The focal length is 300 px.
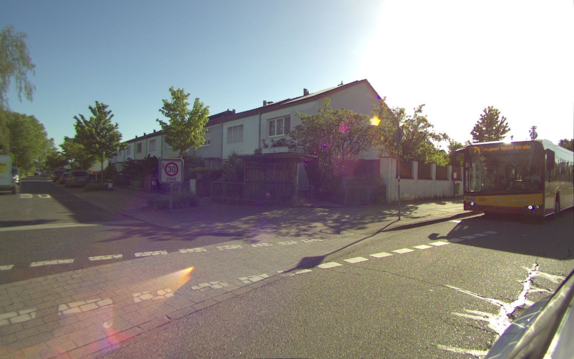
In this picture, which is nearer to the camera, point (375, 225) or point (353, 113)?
point (375, 225)

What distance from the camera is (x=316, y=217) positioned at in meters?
10.2

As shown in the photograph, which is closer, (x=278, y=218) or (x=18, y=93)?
(x=278, y=218)

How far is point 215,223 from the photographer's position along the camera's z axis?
877 cm

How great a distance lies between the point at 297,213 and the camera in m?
11.1

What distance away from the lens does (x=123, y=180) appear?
3012 centimetres

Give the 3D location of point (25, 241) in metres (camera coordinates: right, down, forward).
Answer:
(-5.15, 1.25, 5.94)

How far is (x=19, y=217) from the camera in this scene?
980cm

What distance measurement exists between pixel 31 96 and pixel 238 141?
818 inches

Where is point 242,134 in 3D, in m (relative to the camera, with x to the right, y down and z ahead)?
(-3.50, -3.42, 25.43)

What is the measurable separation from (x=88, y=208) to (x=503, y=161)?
17.2 m

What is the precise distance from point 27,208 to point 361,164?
15.7m

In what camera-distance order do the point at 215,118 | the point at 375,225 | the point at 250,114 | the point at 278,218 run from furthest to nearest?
the point at 215,118
the point at 250,114
the point at 278,218
the point at 375,225

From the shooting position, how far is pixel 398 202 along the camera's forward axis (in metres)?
14.8

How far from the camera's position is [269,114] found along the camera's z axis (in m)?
22.4

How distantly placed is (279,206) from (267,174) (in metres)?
1.84

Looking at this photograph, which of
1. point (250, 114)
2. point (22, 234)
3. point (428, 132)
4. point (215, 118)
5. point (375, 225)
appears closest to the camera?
point (22, 234)

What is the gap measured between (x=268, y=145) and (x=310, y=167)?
580 cm

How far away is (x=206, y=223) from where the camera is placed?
8887 mm

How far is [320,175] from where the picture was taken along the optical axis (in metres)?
16.1

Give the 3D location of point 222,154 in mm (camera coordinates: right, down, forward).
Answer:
(-5670, -1901, 27709)

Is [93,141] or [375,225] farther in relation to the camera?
[93,141]

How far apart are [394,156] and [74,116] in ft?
82.6
